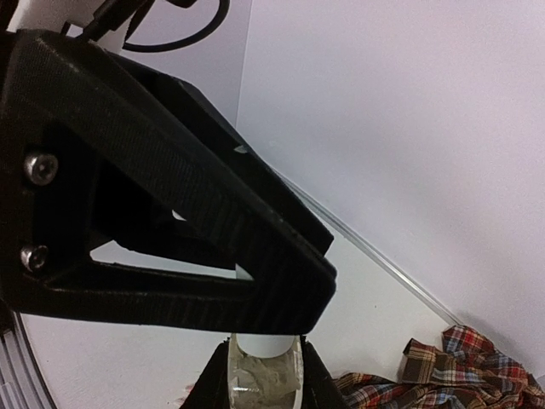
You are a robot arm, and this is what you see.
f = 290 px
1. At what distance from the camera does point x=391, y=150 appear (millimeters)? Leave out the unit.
572
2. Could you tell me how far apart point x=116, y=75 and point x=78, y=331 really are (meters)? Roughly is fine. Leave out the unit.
0.54
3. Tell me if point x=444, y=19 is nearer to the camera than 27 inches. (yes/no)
yes
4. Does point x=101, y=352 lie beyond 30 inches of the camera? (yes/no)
no
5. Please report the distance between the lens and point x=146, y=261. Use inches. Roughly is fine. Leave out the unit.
21
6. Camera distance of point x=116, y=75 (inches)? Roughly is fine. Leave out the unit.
2
